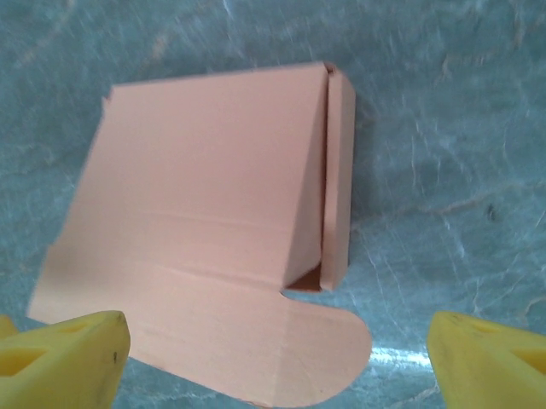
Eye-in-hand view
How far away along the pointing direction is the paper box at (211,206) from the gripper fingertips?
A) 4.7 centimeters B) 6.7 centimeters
B) 6.7 centimeters
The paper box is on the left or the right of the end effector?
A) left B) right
A) left
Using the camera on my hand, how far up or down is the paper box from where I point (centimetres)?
Up 0.4 centimeters
